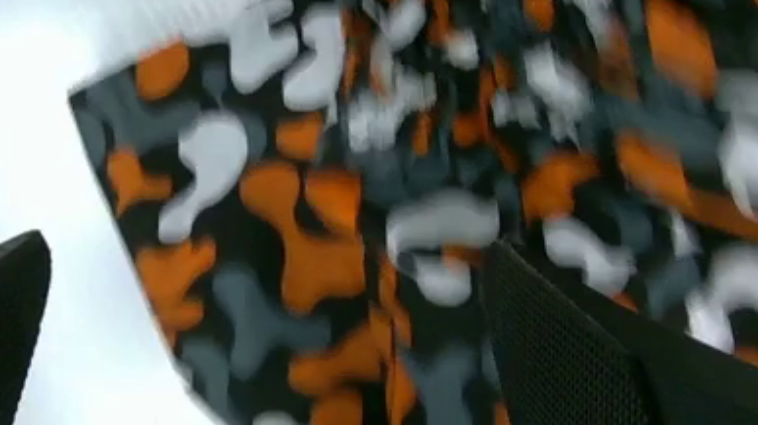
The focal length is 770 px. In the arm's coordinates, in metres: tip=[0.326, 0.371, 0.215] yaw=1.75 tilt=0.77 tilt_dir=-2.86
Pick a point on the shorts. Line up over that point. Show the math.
Shorts: at (433, 181)
Spot straight below the gripper: (326, 152)
Error right in the image ≈ 0.042 m
Error up in the image ≈ -0.008 m
Image right, in the arm's axes = (cos(yaw), sin(yaw)) = (cos(1.75), sin(1.75)) = (-0.178, 0.984)
Image up, in the arm's axes = (-sin(yaw), cos(yaw)) = (-0.984, -0.178)
Move = error right × image right + error up × image up = 0.042 × (-0.178, 0.984) + (-0.008) × (-0.984, -0.178) = (0.000, 0.043) m
Goal = tip + move = (0.326, 0.371) + (0.000, 0.043) = (0.326, 0.414) m
Distance to move = √(0.000² + 0.043²) = 0.043 m
Already lined up (within 0.02 m)? 0.043 ≥ 0.02, so no
